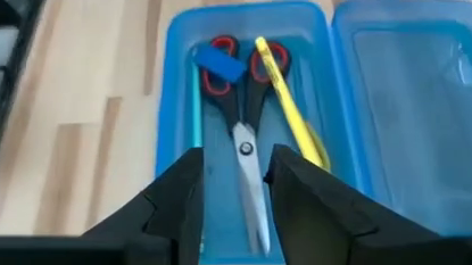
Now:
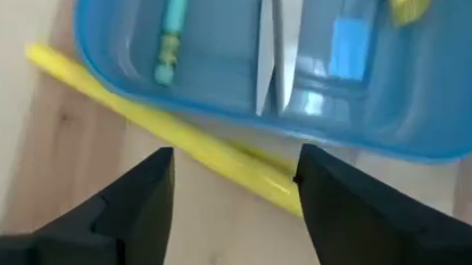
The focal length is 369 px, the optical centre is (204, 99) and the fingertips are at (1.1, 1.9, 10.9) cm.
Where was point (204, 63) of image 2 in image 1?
[219, 235]
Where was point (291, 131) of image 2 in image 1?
[276, 263]
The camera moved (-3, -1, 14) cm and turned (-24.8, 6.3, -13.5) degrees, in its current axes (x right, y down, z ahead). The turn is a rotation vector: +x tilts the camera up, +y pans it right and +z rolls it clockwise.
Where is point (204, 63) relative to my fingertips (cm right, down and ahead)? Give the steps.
Same point in image 1: (219, 235)
Lens distortion: small
Corrected for the turn = (219, 235) rotated by (24.8, -6.3, 13.5) degrees = (166, 66)
Shift in x = 166 - 204 = -38 px
Pixels from centre = 166 - 204 = -38 px
Depth = (focal length * move right - pixels from centre * move ahead) / shift = (369 * (-3) - (-38) * 14) / (-38) = (-1107 - (-532)) / (-38) = -575 / (-38) = 15.1 cm
Right of the camera = (x - centre x) * depth / focal length = (204 - 204) * 15.1 / 369 = 0.0 cm
Down from the camera = (y - centre y) * depth / focal length = (63 - 99) * 15.1 / 369 = -1.5 cm
Offset = (right, down, depth) - fingertips = (0.0, -1.5, 15.1) - (1.1, 1.9, 10.9) = (-1.1, -3.4, 4.2) cm
Between the fingers? no
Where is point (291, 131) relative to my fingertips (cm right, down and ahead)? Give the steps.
Same point in image 1: (276, 263)
Lens distortion: small
Corrected for the turn = (276, 263) rotated by (24.8, -6.3, 13.5) degrees = (211, 100)
Shift in x = 211 - 291 = -80 px
Pixels from centre = 211 - 204 = 7 px
Depth = (focal length * move right - pixels from centre * move ahead) / shift = (369 * (-3) - 7 * 14) / (-80) = (-1107 - 98) / (-80) = -1205 / (-80) = 15.1 cm
Right of the camera = (x - centre x) * depth / focal length = (291 - 204) * 15.1 / 369 = 3.6 cm
Down from the camera = (y - centre y) * depth / focal length = (131 - 99) * 15.1 / 369 = 1.3 cm
Offset = (right, down, depth) - fingertips = (3.6, 1.3, 15.1) - (1.1, 1.9, 10.9) = (2.5, -0.6, 4.2) cm
Between the fingers? no
